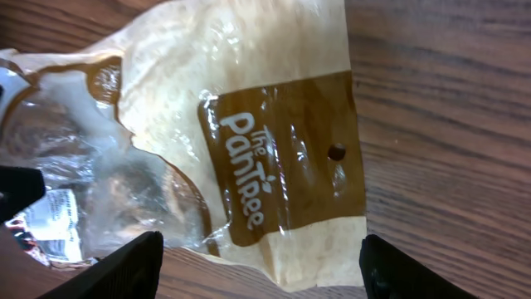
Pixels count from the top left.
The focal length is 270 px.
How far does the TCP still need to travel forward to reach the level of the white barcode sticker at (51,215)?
5.3 cm more.
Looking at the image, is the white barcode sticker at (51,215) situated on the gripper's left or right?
That's left.
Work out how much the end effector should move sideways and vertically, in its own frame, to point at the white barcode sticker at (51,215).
It's 12.5 cm to the left and 3.0 cm down in the gripper's frame.
